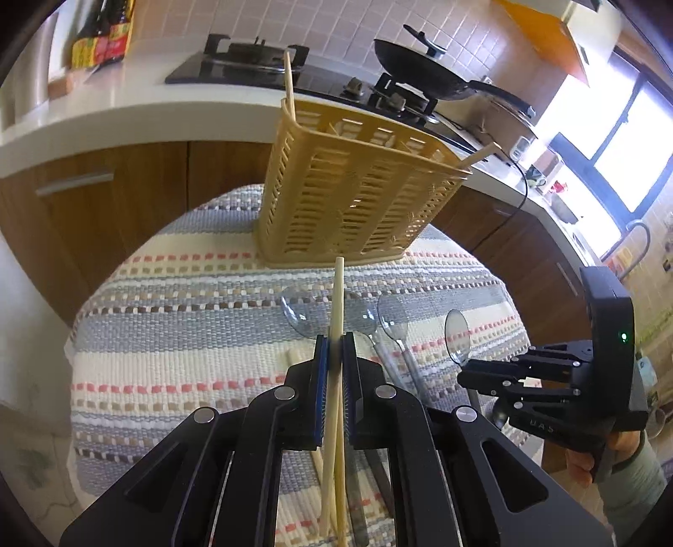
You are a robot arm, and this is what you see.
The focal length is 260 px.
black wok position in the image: (425, 70)
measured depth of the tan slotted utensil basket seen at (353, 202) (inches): 8.2
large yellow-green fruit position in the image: No large yellow-green fruit visible.
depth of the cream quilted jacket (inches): Not in the image.
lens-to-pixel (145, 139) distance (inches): 7.8
